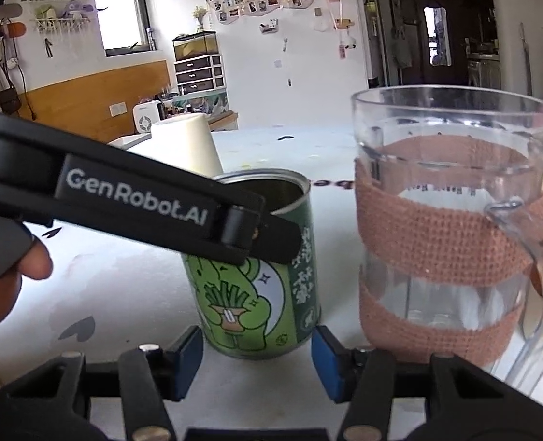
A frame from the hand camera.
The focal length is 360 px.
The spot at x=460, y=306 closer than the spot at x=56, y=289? yes
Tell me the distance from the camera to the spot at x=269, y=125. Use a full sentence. The spot at x=269, y=125 appears at a camera distance of 2.73 m.
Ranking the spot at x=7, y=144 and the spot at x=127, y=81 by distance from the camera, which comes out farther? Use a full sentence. Of the spot at x=7, y=144 and the spot at x=127, y=81, the one with the larger depth is the spot at x=127, y=81.
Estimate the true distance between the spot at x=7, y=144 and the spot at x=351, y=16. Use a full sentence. A string stretched from the spot at x=7, y=144 to the spot at x=351, y=16 would measure 2.58 m.
